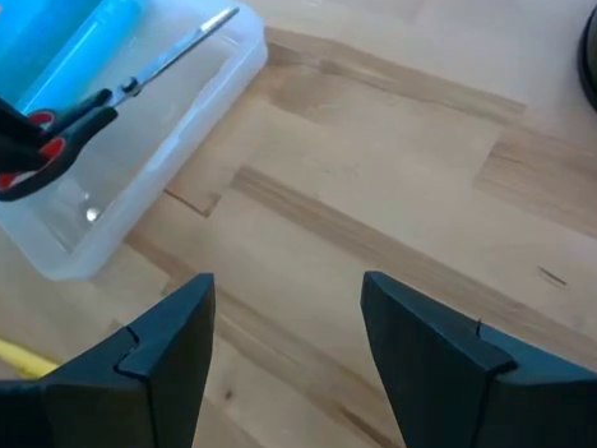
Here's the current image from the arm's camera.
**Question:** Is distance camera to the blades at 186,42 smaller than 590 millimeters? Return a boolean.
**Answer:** true

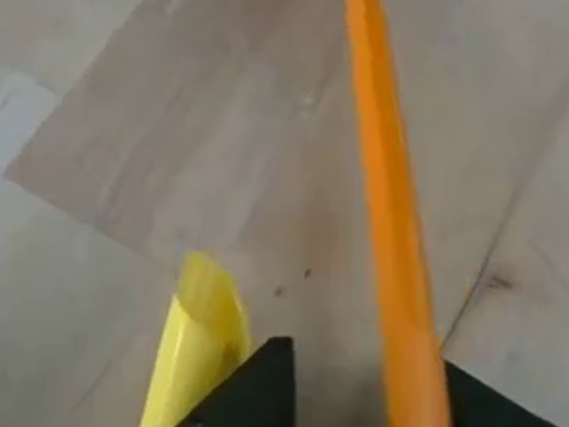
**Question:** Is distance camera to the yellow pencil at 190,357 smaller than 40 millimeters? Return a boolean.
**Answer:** false

